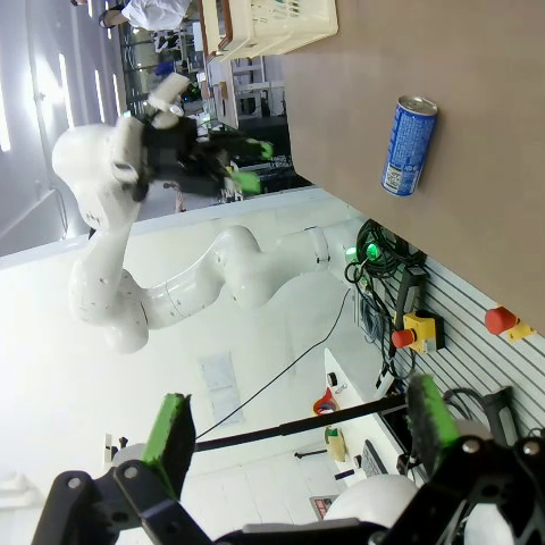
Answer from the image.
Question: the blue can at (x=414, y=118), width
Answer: Roughly 50 mm

